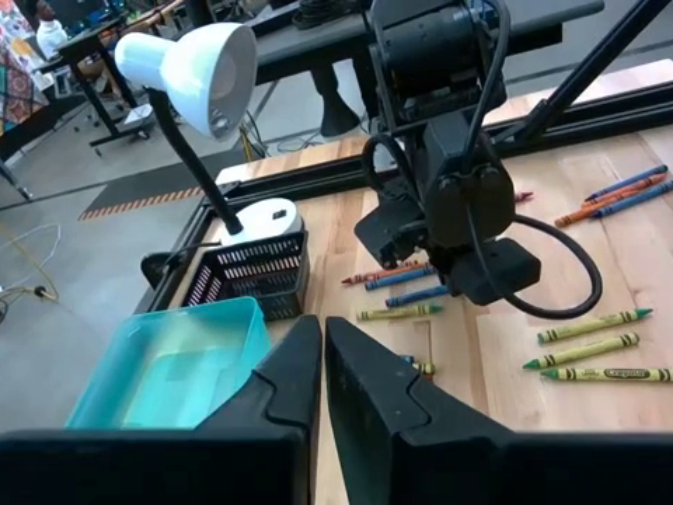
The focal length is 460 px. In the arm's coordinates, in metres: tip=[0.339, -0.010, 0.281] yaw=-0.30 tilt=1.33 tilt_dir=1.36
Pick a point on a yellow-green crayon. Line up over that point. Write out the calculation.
Yellow-green crayon: pixel (628, 338)
Where the gripper would land: below the picture
Gap right in the picture ≈ 0.197 m
Gap up in the picture ≈ 0.188 m
Picture right, in the arm's axes = (cos(yaw), sin(yaw)) = (cos(-0.30), sin(-0.30)) = (0.955, -0.296)
Picture up, in the arm's axes = (-sin(yaw), cos(yaw)) = (0.296, 0.955)
Move = gap right × picture right + gap up × picture up = 0.197 × (0.955, -0.296) + 0.188 × (0.296, 0.955) = (0.244, 0.121) m
Target = tip + move = (0.339, -0.010) + (0.244, 0.121) = (0.583, 0.111) m
Length of the move = √(0.244² + 0.121²) = 0.272 m
Lined up already (within 0.02 m)? 0.272 ≥ 0.02, so no
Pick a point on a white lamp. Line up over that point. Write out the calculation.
White lamp: pixel (198, 68)
Where the gripper would land: below the picture
Gap right in the picture ≈ -0.101 m
Gap up in the picture ≈ 0.422 m
Picture right, in the arm's axes = (cos(yaw), sin(yaw)) = (cos(-0.30), sin(-0.30)) = (0.955, -0.296)
Picture up, in the arm's axes = (-sin(yaw), cos(yaw)) = (0.296, 0.955)
Move = gap right × picture right + gap up × picture up = -0.101 × (0.955, -0.296) + 0.422 × (0.296, 0.955) = (0.028, 0.433) m
Target = tip + move = (0.339, -0.010) + (0.028, 0.433) = (0.367, 0.423) m
Length of the move = √(0.028² + 0.433²) = 0.434 m
Lined up already (within 0.02 m)? 0.434 ≥ 0.02, so no
